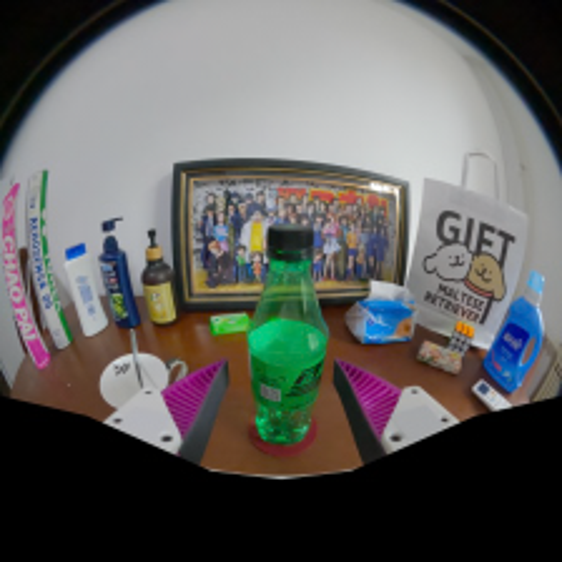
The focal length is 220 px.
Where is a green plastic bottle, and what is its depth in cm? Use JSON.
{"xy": [287, 337], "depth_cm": 14.4}
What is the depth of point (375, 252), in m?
0.555
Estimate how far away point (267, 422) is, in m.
0.185
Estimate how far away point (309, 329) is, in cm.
14.9
